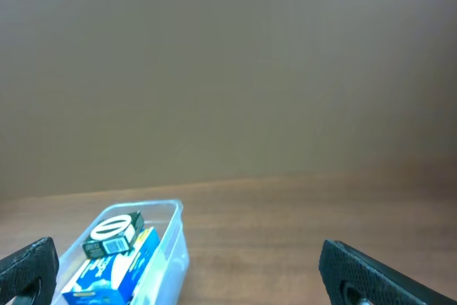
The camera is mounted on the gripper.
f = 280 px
To grasp the Hansaplast box at 111,238, the jaws have to slide left.
The lateral move that lines the hand up with the blue box at 103,282 is eleven centimetres to the left.
Ignoring sideways offset, the blue box at 103,282 is ahead of the fingertips along the tool axis by fifteen centimetres.
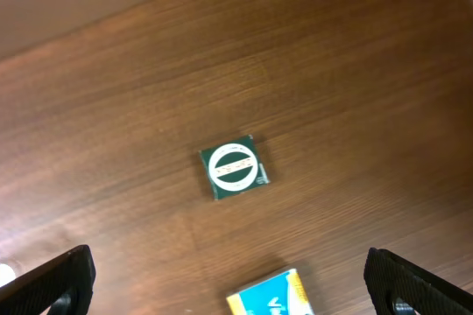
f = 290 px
Ignoring sideways offset, the green box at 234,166 is ahead of the fingertips along the tool axis by twenty-three centimetres.
